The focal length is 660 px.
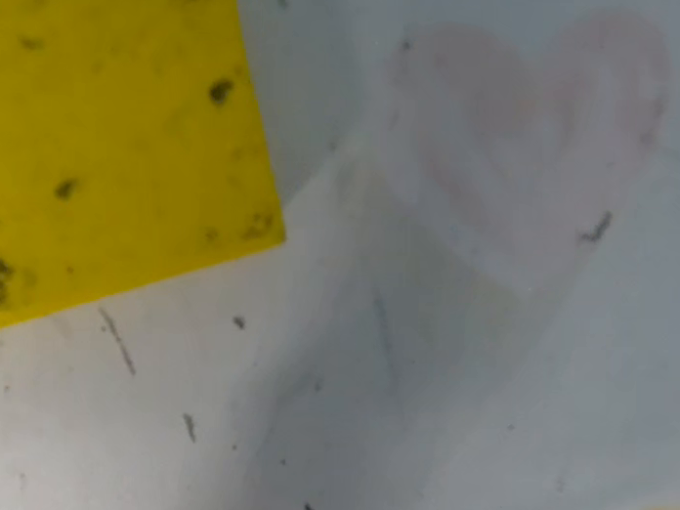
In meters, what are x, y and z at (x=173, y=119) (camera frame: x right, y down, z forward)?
(-0.018, -0.013, 0.070)

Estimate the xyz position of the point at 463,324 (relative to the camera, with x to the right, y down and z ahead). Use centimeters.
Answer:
(1.7, 1.0, 9.6)

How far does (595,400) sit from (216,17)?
0.07 metres

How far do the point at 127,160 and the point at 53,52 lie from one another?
0.038ft

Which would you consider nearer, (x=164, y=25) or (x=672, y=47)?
(x=164, y=25)

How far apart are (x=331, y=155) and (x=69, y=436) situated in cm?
5.0

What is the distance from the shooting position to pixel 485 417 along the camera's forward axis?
0.10 m

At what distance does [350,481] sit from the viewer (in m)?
0.10

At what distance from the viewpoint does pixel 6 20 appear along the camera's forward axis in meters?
0.07

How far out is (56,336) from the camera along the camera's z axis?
8.4 cm

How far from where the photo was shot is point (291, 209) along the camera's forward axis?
88mm

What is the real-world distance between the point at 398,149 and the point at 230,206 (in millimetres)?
26

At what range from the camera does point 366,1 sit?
0.09m

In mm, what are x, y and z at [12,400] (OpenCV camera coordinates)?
(-45, 18, 84)

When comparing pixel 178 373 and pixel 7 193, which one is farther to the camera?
pixel 178 373

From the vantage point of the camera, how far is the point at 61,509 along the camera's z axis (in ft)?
0.29

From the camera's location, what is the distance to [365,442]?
97 mm

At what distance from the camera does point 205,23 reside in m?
0.07

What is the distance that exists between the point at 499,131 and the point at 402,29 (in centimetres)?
1.7

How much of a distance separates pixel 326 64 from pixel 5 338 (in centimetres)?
5.2

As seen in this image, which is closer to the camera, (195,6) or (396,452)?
(195,6)
